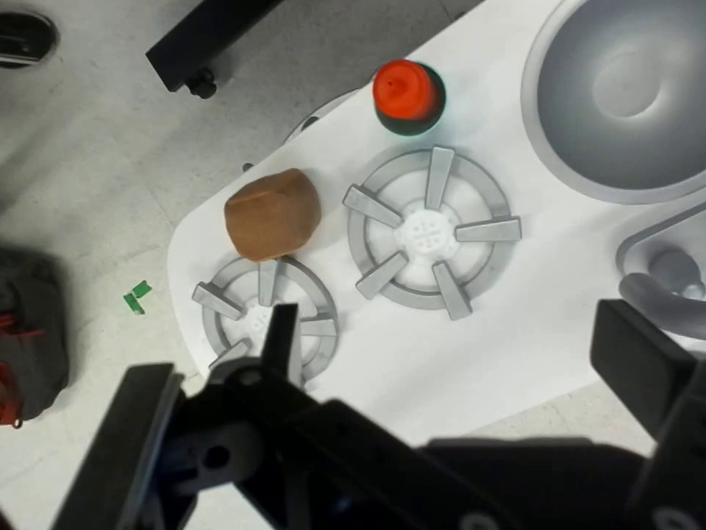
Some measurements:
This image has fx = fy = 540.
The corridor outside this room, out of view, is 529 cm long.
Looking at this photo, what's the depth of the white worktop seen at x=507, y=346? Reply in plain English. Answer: Somewhere near 47.0 centimetres.
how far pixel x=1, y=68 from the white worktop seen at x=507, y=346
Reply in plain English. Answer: Best guess: 110.1 centimetres.
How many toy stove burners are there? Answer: Two burners
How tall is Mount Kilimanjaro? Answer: Mount Kilimanjaro is about 5,895 metres tall.
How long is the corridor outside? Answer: The corridor is 529 cm long.
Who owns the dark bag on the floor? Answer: Can't tell from the photo
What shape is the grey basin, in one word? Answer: Round
